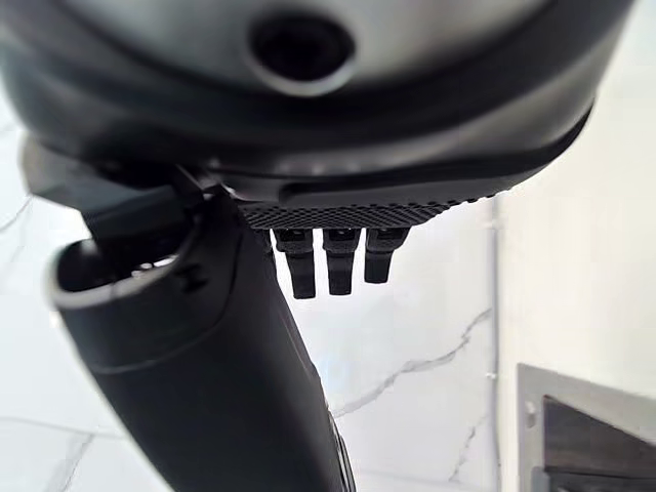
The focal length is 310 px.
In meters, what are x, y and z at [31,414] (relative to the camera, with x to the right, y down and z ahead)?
(-0.430, 0.230, 0.443)

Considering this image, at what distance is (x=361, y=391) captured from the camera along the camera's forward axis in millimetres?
474

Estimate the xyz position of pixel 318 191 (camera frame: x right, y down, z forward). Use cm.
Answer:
(-0.2, -1.5, 7.2)

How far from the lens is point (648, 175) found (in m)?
0.197

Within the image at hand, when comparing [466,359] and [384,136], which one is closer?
[384,136]

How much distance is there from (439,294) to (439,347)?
0.262ft

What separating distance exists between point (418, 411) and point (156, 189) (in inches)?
19.97

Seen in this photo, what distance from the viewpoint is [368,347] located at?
48.3 centimetres

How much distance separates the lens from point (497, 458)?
0.433 meters

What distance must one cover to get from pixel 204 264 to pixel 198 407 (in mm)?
29

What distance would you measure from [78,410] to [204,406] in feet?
1.785

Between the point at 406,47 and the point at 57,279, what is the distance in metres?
0.075

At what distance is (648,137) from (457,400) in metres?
0.388

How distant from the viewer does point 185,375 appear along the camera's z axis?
0.059 metres

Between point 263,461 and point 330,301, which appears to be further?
point 330,301

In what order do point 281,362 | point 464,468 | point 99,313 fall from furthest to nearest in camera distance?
point 464,468 > point 281,362 > point 99,313

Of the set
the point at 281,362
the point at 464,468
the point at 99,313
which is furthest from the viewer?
the point at 464,468

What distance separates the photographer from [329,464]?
0.092 meters

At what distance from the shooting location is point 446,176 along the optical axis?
0.259 feet

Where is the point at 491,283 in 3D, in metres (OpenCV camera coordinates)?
(0.238, 0.039, 0.450)

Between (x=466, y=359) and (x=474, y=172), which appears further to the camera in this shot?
(x=466, y=359)

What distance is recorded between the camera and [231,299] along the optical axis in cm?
6.2

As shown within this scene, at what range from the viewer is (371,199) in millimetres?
84
